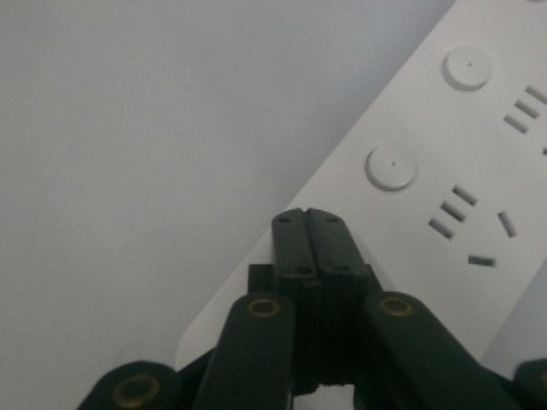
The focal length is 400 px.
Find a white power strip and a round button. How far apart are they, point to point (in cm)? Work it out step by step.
White power strip: at (458, 177), depth: about 11.8 cm
Round button: at (469, 62), depth: about 12.5 cm
Difference in the image plane: about 3.8 cm
Depth difference = 12.5 - 11.8 = 0.7 cm
Straight-line distance = sqrt(difference in the image plane^2 + depth difference^2) = sqrt(3.8^2 + 0.7^2) = 3.9 cm
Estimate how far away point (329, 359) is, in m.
0.076
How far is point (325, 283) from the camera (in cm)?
7.3
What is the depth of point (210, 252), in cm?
14.4
